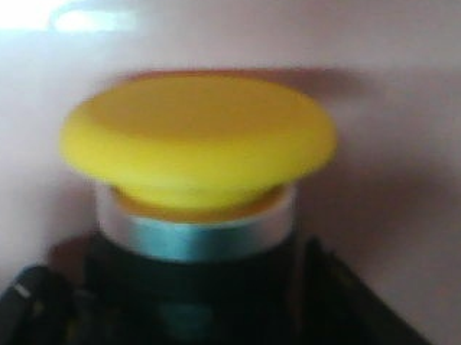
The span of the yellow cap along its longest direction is 41 mm.
